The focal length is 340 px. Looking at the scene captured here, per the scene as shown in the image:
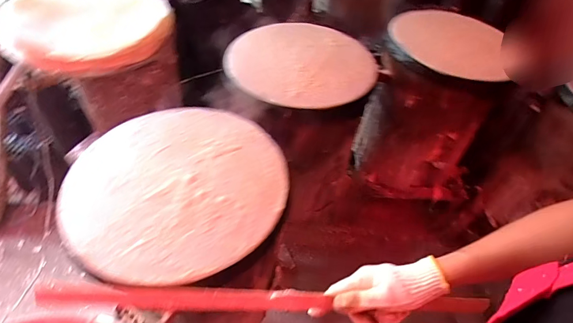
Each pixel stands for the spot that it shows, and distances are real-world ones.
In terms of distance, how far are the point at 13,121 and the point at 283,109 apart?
1243mm

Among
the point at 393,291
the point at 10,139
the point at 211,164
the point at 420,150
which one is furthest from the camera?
the point at 10,139

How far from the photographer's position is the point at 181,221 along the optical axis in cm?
55.1

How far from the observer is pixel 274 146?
2.204 feet

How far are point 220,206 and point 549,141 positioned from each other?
968 millimetres

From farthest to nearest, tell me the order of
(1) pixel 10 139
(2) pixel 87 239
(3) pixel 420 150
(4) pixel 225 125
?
(1) pixel 10 139
(3) pixel 420 150
(4) pixel 225 125
(2) pixel 87 239

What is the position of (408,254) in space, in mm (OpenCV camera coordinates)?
(567, 433, 1586)

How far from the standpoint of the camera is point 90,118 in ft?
3.40

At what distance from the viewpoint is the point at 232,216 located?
1.856 ft

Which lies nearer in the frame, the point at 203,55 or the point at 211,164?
the point at 211,164

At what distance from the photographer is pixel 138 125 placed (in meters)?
0.70

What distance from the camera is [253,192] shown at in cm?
59.7

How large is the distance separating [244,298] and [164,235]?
0.606 feet

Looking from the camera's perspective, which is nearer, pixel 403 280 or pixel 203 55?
pixel 403 280

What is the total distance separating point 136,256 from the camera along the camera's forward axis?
1.667 feet

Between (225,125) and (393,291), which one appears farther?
(225,125)

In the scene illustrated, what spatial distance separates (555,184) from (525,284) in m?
0.94

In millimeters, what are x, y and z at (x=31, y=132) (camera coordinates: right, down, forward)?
(-1018, -116, 1365)

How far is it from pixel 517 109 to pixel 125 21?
4.928 feet

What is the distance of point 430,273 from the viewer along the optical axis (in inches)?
16.62

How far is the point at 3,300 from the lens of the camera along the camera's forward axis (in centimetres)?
123.5

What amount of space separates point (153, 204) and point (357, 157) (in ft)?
3.10

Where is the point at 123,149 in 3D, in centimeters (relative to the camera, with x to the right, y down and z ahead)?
(-31.3, -2.3, 65.7)
